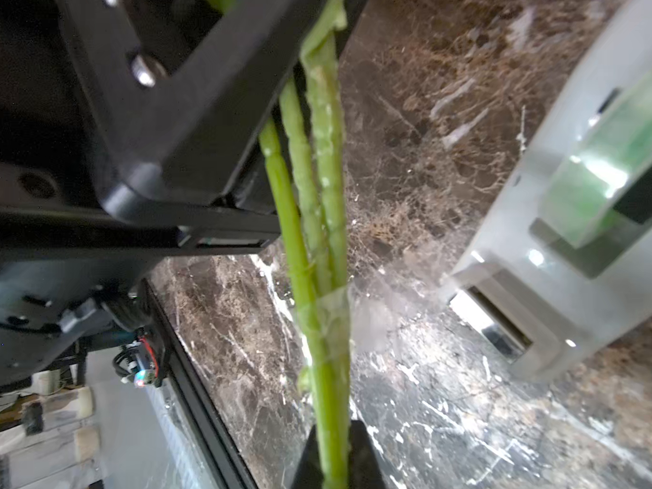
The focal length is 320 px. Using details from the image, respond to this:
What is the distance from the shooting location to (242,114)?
7.2cm

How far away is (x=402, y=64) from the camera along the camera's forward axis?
174 millimetres

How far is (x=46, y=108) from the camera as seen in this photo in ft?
0.229

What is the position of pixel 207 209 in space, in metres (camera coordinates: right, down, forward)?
(-0.031, -0.008, 0.085)

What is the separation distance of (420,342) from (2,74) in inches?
6.68

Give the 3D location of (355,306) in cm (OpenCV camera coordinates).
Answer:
(1.8, 3.6, 19.6)

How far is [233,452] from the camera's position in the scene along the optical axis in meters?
0.299

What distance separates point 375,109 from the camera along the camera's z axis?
186mm

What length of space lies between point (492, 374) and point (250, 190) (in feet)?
0.421

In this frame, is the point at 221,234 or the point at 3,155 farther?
the point at 221,234

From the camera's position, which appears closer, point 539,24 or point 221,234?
point 221,234

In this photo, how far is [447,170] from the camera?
0.511 feet

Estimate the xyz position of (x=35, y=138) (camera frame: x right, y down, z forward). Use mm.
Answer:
(-60, -20, 69)

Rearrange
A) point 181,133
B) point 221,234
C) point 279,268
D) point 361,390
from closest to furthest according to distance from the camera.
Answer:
point 181,133, point 221,234, point 361,390, point 279,268

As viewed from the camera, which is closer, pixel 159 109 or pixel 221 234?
pixel 159 109

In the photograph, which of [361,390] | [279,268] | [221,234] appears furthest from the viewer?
[279,268]

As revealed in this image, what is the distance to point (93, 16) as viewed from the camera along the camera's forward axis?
7.3cm

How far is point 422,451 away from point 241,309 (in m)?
0.185

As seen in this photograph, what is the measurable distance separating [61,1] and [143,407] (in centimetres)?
53.2

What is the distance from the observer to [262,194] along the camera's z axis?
9.5 centimetres

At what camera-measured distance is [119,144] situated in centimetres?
6.7

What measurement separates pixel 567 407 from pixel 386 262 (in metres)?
0.099
